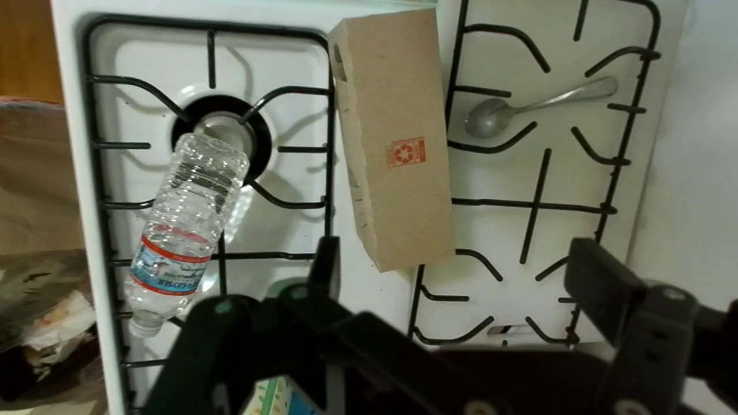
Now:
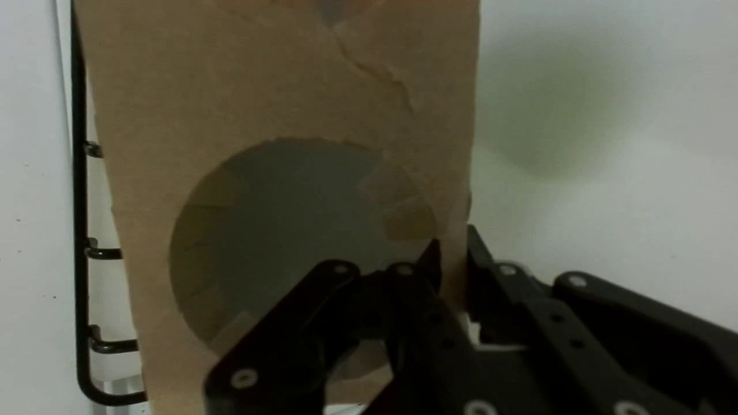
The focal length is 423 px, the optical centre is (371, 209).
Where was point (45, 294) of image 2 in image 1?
[394, 315]
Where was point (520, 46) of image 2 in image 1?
[704, 189]
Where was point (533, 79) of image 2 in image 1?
[712, 214]
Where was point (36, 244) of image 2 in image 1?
[395, 291]
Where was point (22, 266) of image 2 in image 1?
[388, 300]
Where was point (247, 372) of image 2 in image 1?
on the gripper
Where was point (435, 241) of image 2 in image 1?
moved
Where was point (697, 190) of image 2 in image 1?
out of view
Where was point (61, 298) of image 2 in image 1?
[400, 317]
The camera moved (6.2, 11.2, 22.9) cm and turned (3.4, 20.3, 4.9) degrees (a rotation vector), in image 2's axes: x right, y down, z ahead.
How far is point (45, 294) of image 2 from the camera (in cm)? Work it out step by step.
In image 1: (394, 315)
Lens distortion: small
Corrected for the turn = (394, 315) rotated by (-3.4, -20.3, -4.9) degrees = (250, 352)
Parallax in x = 250 − 45 = 205 px
Pixels from centre = 250 − 371 = -121 px
Depth = (focal length × move right − pixels from centre × move ahead) ÷ parallax = (423 × 6.2 − (-121) × 22.9) ÷ 205 = (2622.6 − (-2770.9)) ÷ 205 = 5393.5 ÷ 205 = 26.3 cm
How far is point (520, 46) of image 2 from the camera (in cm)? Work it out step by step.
In image 1: (704, 189)
Lens distortion: small
Corrected for the turn = (704, 189) rotated by (-3.4, -20.3, -4.9) degrees = (506, 198)
Parallax in y = 198 − 46 = 152 px
Pixels from centre = 198 − 209 = -11 px
Depth = (focal length × move down − pixels from centre × move ahead) ÷ parallax = (423 × 11.2 − (-11) × 22.9) ÷ 152 = (4737.6 − (-251.9)) ÷ 152 = 4989.5 ÷ 152 = 32.8 cm
